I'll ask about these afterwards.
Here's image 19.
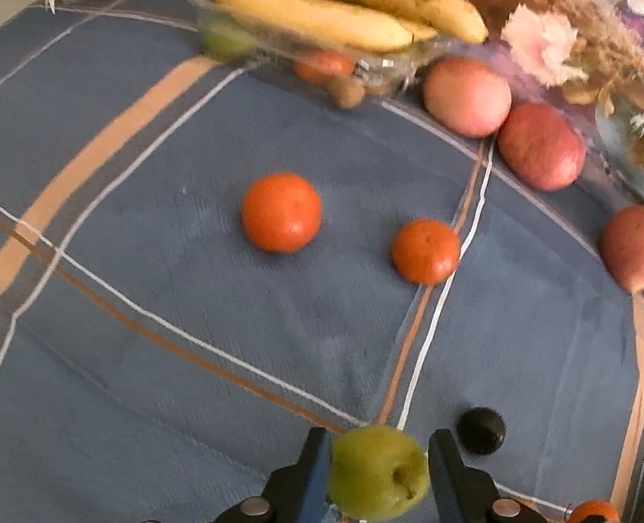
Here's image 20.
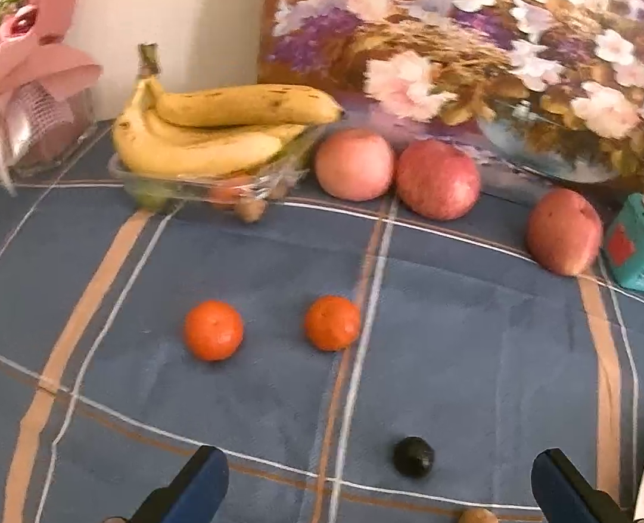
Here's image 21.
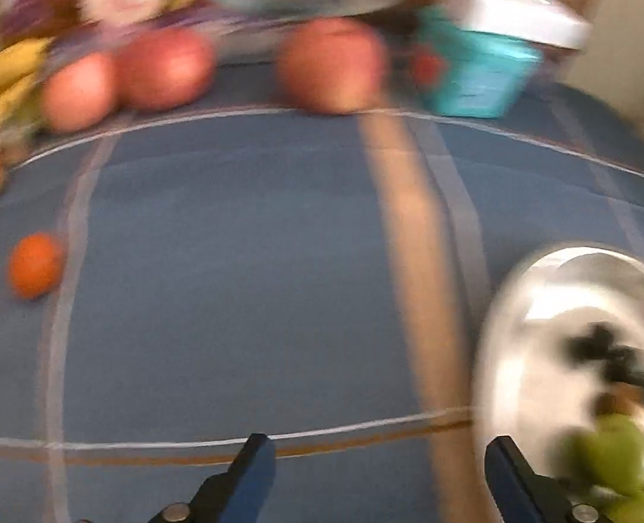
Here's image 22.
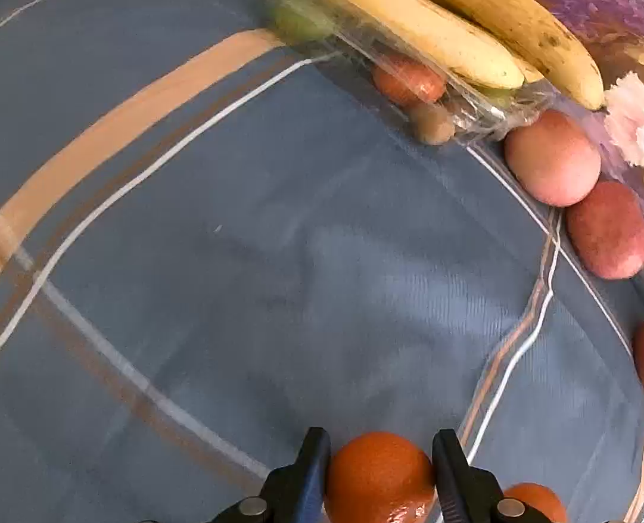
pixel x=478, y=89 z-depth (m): 0.168
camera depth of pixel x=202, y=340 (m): 0.126
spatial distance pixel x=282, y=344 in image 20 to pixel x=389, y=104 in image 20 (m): 0.250
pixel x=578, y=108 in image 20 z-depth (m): 0.274
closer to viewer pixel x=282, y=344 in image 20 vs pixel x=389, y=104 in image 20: pixel x=282, y=344 in image 20
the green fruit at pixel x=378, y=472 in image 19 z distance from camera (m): 0.101
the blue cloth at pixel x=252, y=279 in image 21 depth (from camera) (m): 0.183
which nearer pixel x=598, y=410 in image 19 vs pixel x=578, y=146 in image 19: pixel x=598, y=410 in image 19
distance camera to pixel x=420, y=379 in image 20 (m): 0.225
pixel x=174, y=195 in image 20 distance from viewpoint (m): 0.305
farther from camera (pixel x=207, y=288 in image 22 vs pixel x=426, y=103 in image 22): pixel x=426, y=103 in image 22
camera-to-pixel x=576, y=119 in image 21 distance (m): 0.337
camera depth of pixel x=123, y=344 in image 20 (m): 0.239
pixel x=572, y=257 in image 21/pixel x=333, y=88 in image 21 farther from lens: pixel x=333, y=88 in image 21
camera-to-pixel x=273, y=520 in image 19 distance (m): 0.065
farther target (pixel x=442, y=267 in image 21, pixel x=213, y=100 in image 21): pixel x=213, y=100 in image 21
